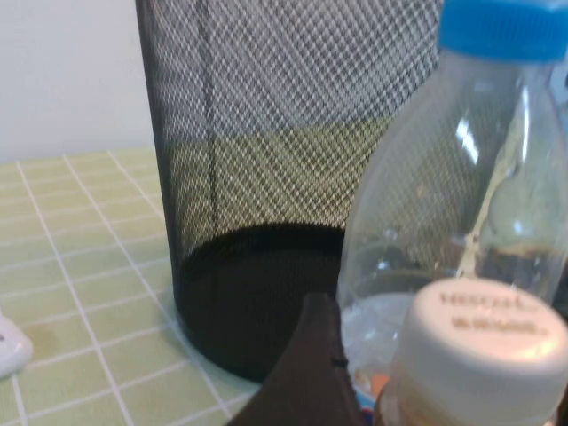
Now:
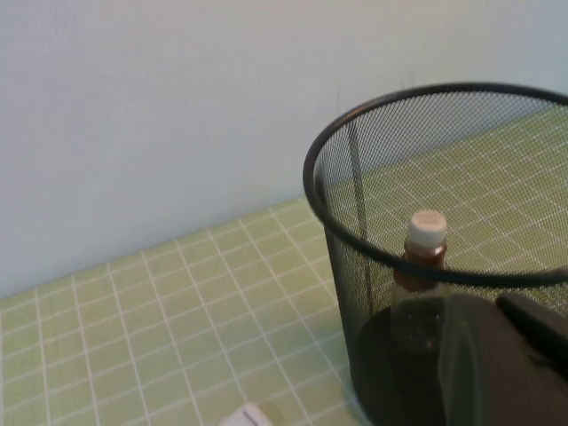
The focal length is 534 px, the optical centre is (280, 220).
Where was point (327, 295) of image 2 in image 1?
[162, 223]
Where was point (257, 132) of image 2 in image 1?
[97, 37]
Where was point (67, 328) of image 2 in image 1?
out of view
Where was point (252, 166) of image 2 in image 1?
[87, 84]
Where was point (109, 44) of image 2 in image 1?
out of view
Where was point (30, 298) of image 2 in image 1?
out of view
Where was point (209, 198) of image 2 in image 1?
[22, 115]
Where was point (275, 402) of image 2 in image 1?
[51, 325]
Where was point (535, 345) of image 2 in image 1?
on the gripper
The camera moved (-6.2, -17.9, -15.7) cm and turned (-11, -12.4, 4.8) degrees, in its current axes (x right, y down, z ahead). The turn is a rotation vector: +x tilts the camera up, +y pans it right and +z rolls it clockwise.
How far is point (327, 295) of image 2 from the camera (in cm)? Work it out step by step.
Same point in image 1: (162, 223)
Lens distortion: small
Corrected for the turn = (162, 223) rotated by (11, 12.4, -4.8) degrees = (275, 125)
Disparity in y = 125 - 295 = -170 px
Pixels from centre = 125 - 220 = -95 px
Depth = (focal length * move down - pixels from centre * move ahead) / disparity = (534 * (-17.9) - (-95) * (-15.7)) / (-170) = (-9558.6 - 1491.5) / (-170) = -11050.1 / (-170) = 65.0 cm
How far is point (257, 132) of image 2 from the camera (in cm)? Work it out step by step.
Same point in image 1: (97, 37)
Lens distortion: small
Corrected for the turn = (97, 37) rotated by (11, 12.4, -4.8) degrees = (190, -61)
Disparity in y = -61 - 132 = -193 px
Pixels from centre = -61 - 220 = -281 px
Depth = (focal length * move down - pixels from centre * move ahead) / disparity = (534 * (-17.9) - (-281) * (-15.7)) / (-193) = (-9558.6 - 4411.7) / (-193) = -13970.3 / (-193) = 72.4 cm
